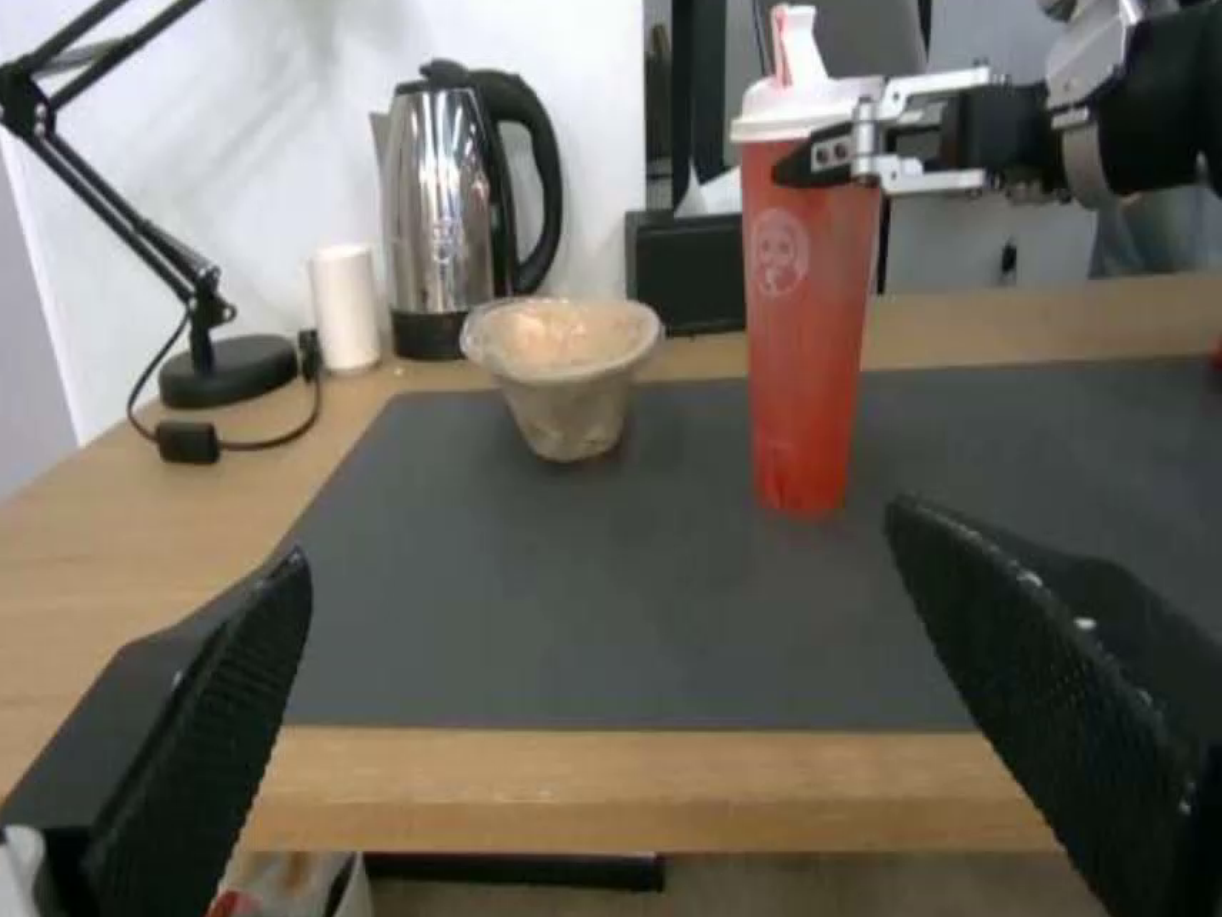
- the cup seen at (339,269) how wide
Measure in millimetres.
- 63 mm
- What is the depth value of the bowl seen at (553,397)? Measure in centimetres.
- 45.2 cm
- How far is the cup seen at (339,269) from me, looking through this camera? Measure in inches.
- 28.0 in
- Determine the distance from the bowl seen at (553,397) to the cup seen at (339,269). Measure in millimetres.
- 357 mm
